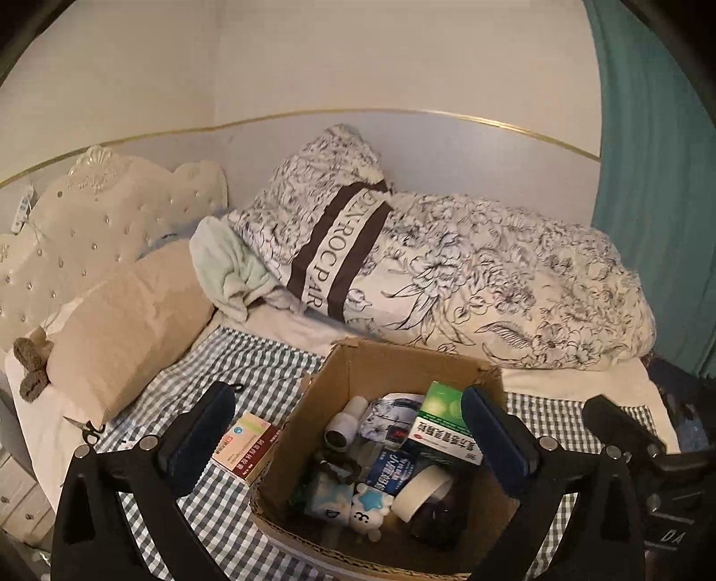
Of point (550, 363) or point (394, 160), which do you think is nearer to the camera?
point (550, 363)

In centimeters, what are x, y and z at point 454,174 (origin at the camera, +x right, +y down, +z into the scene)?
(46.0, -57.0, 102.4)

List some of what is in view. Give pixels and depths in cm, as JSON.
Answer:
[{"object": "floral duvet", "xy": [492, 277], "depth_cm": 51.7}, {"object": "orange-and-white packet", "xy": [245, 447], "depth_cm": 34.4}, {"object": "checked cloth", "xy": [251, 358], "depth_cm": 52.9}, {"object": "white bottle", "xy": [343, 429], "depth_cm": 34.7}, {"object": "little star toy", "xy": [369, 514], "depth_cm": 25.3}, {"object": "green medicine carton", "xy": [441, 425], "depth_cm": 27.2}]

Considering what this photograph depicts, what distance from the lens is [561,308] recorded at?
486mm

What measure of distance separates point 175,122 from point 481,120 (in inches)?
60.15

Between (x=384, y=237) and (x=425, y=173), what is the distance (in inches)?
28.89

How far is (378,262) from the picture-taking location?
0.531m

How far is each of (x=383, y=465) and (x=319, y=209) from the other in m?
0.506

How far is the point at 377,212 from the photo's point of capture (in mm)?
590

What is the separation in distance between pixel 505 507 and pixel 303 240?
0.567 metres

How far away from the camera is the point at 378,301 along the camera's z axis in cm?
51.8

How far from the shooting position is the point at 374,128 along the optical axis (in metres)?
1.043

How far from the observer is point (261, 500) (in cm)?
19.0

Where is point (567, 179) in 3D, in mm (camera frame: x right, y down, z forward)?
(952, -552, 812)

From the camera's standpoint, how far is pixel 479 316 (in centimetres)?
49.1

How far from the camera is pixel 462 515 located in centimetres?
24.3

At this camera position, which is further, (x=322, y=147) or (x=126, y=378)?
(x=322, y=147)

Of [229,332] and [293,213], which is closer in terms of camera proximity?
[229,332]
